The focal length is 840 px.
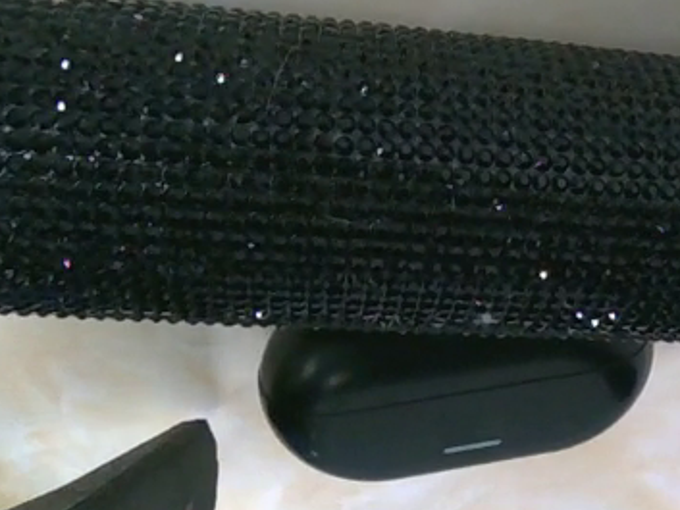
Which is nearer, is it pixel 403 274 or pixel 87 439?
pixel 403 274

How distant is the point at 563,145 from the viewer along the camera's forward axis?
9.5cm

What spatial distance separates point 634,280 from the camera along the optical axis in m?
0.10

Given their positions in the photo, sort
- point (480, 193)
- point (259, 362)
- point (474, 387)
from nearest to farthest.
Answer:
point (480, 193) < point (474, 387) < point (259, 362)

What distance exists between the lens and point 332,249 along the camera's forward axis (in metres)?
0.10

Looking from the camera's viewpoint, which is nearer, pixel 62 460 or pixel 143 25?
pixel 143 25

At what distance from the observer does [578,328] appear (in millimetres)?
106

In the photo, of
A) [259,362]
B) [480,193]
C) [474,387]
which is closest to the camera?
[480,193]

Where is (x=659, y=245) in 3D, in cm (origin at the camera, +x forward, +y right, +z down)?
(9.6, 3.9, -0.1)

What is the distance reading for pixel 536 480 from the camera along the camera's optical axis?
18.0cm

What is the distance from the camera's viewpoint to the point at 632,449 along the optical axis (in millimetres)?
175

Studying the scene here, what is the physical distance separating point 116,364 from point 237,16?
0.08m

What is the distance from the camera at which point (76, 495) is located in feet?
0.35

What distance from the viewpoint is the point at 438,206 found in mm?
96

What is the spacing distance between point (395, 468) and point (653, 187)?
0.07 meters

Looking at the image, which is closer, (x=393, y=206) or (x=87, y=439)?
(x=393, y=206)

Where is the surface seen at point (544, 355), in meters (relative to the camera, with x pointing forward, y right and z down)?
(0.127, 0.032, 0.016)

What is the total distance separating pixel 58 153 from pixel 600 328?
67 mm

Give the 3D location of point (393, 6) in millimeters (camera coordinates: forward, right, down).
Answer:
(119, 8, -34)

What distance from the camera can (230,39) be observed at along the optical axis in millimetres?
99

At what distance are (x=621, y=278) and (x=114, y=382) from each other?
0.10 meters
